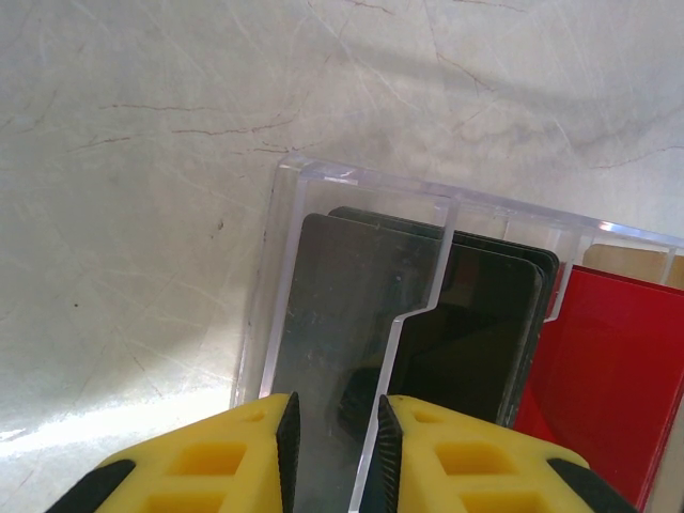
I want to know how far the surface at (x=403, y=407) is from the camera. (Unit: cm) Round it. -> 8
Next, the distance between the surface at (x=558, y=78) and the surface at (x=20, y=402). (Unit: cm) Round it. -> 19
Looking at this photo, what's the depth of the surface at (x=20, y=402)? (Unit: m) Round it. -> 0.09
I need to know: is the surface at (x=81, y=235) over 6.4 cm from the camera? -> Yes
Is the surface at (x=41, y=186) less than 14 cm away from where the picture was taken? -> Yes
